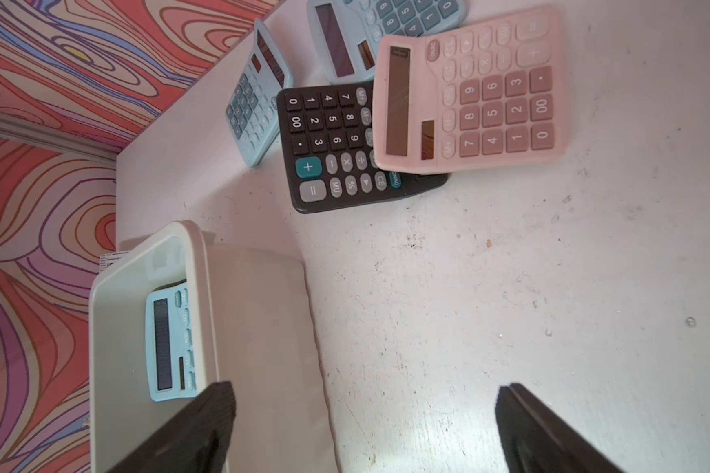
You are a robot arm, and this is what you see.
[INFO] the pink calculator at (469, 89) horizontal side vs hand: right
[INFO] the black calculator at (336, 177) from gripper fingertips: 20 centimeters
[INFO] the light blue calculator at (167, 318) lateral position vs fingertips: 24 centimeters left
[INFO] Cam-frame fingertip up/down to face the pink calculator at (469, 89): up
[INFO] jaw tips to the light blue calculator at (167, 318) forward along the gripper's axis: 19 centimeters
